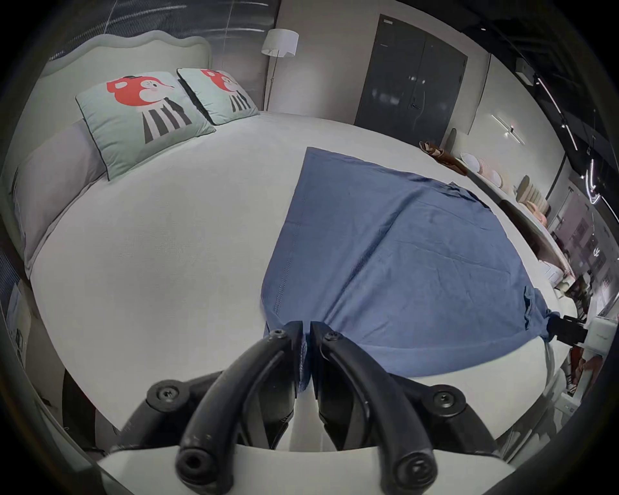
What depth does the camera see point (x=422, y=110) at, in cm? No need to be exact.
Approximately 190 centimetres.
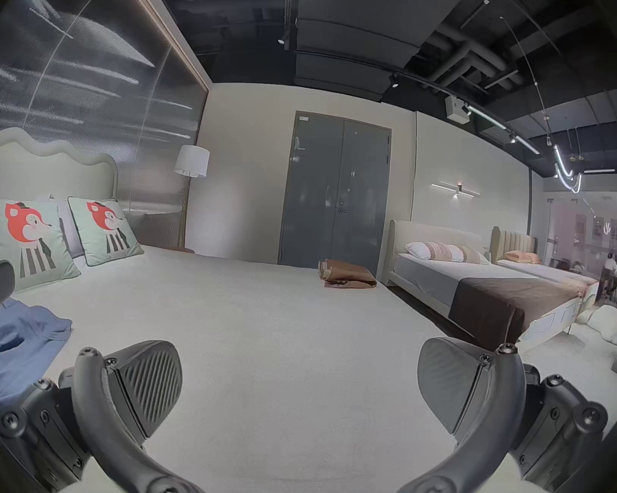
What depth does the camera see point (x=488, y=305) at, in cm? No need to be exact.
Approximately 115 centimetres.
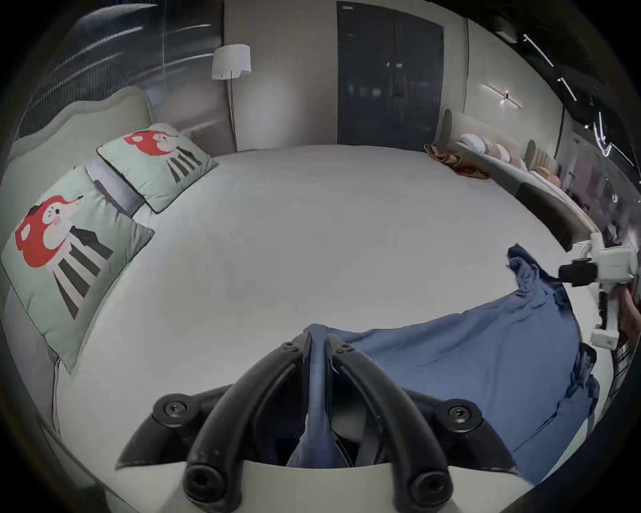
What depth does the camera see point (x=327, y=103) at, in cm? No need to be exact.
Approximately 187 centimetres.
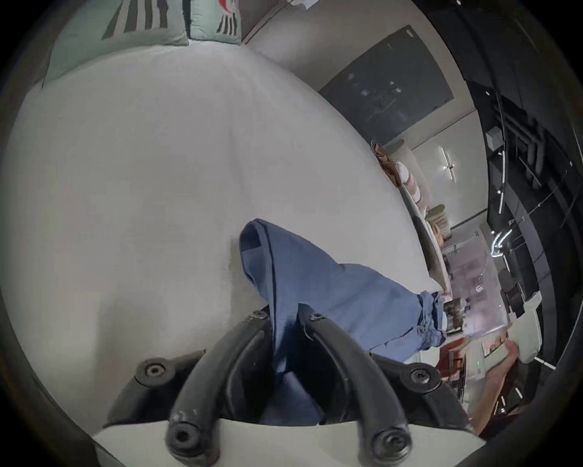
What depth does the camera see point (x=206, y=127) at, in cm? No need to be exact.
Approximately 16 centimetres.
